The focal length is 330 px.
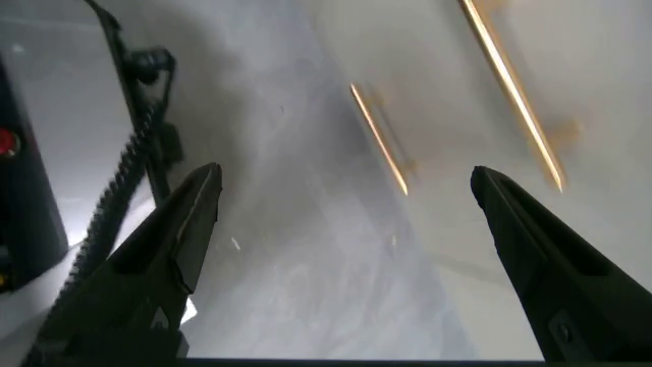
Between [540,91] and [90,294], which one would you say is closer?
[90,294]

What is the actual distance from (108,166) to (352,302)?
1.523ft

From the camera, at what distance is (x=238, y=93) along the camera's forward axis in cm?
61.6

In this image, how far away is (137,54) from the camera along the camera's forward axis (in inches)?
15.21

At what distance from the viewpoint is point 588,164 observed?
0.231 metres

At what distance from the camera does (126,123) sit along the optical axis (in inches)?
13.57

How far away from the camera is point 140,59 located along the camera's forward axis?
0.385 metres

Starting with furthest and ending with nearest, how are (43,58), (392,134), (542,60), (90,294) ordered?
1. (392,134)
2. (43,58)
3. (542,60)
4. (90,294)

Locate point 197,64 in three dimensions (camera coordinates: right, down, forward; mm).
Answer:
(-220, -214, 611)

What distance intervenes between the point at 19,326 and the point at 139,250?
360 mm

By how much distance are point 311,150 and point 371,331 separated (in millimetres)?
358

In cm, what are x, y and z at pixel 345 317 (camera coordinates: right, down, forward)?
(5.1, 25.0, 62.4)

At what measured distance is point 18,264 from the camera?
0.337 meters

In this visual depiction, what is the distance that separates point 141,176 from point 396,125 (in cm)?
30.1

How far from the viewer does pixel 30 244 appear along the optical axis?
0.338 meters

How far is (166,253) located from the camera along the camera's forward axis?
0.275ft

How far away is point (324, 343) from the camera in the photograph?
2.028 feet

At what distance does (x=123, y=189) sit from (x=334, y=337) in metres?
0.458

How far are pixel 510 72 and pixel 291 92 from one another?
443mm

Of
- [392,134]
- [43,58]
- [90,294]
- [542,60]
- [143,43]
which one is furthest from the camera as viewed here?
[143,43]

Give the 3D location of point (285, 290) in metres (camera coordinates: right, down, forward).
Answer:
(-0.060, 0.195, 0.615)

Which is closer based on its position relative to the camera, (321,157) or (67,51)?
(67,51)
